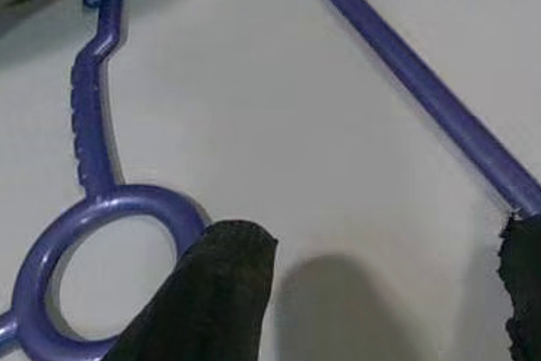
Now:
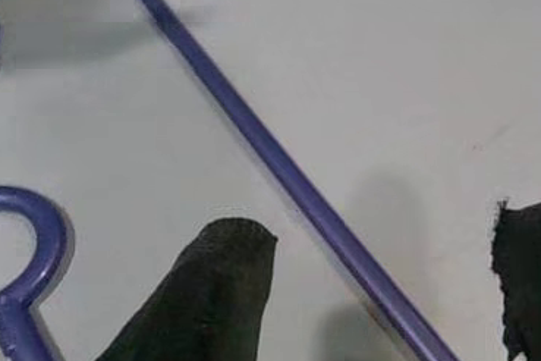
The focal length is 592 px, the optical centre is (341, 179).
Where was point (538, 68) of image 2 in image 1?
out of view
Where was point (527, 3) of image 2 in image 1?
out of view
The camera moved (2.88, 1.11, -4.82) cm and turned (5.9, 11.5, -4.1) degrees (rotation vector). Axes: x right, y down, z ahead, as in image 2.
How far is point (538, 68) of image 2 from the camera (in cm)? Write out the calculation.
Same point in image 1: out of view, so can't triangulate
Estimated depth ≈ 21.5 cm
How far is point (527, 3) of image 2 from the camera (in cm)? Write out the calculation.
Same point in image 1: out of view, so can't triangulate
Estimated depth ≈ 24.3 cm
